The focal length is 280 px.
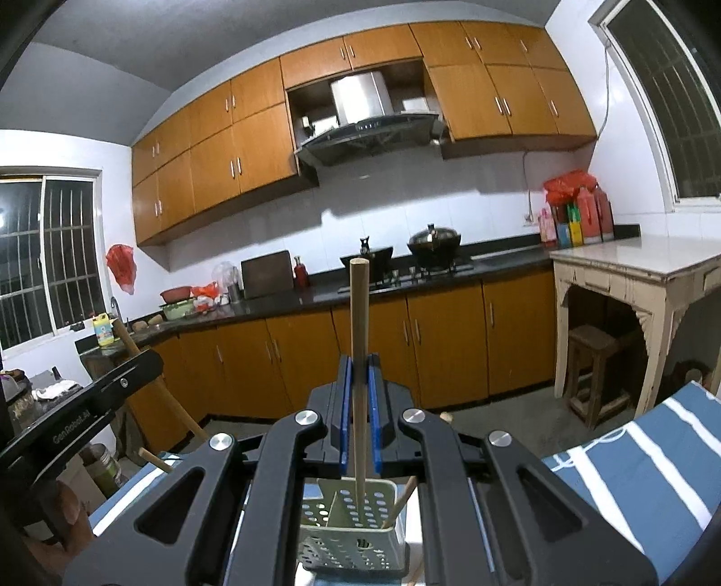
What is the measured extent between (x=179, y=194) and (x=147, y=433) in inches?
66.00

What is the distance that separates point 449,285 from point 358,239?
0.82m

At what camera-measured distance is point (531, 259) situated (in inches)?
49.62

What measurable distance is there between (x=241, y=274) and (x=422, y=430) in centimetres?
220.7

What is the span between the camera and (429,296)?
4.328 ft

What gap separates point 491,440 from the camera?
6.2cm

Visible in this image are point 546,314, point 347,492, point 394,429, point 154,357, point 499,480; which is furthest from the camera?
point 546,314

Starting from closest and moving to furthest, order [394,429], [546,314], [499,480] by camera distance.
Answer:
1. [499,480]
2. [394,429]
3. [546,314]

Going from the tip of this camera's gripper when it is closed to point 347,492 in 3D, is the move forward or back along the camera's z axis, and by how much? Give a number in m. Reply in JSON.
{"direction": "forward", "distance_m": 0.104}

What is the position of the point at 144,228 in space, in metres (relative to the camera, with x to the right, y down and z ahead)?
(-1.837, -0.549, 1.799)

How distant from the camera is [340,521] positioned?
220mm

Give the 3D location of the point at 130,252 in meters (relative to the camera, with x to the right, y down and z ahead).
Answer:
(-1.857, -0.327, 1.658)

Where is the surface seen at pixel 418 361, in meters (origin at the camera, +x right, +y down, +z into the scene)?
(0.304, 0.355, 1.391)

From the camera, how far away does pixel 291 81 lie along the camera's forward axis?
1.40 metres

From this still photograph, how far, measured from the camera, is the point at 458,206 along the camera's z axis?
5.740 ft

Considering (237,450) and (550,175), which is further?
(550,175)

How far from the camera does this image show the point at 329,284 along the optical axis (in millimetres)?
1875

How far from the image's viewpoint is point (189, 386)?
5.331ft

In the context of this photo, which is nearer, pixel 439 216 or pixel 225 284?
pixel 439 216

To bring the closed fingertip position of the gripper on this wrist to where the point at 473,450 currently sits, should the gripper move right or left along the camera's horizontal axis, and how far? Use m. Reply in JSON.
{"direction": "right", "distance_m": 0.031}

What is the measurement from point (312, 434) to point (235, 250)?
2270 millimetres

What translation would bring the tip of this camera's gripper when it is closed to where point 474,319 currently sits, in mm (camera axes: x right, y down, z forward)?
(568, 96, 1173)

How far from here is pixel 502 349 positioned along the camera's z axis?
130.9cm

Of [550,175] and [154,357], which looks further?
[550,175]

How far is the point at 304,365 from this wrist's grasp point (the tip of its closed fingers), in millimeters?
1448

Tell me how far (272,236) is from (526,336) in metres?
1.82

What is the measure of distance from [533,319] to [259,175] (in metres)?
1.79
